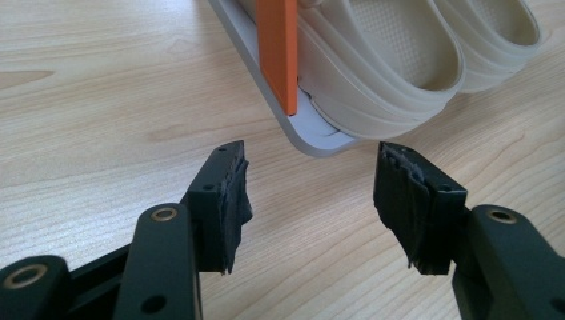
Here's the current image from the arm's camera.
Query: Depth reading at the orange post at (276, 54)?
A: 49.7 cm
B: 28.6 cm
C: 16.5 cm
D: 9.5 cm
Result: C
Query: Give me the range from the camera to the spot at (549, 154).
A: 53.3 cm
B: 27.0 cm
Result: B
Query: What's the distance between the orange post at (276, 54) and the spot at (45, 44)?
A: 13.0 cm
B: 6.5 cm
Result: A
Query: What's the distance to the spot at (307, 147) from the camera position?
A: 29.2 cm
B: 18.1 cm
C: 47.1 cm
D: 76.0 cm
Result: B
